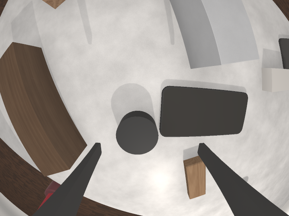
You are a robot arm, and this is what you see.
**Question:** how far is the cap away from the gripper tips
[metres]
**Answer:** Close to 0.05 m.

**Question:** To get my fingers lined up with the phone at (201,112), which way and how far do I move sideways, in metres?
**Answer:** Estimate: 0.08 m to the right.

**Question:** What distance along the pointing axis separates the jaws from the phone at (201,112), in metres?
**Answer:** Approx. 0.07 m.

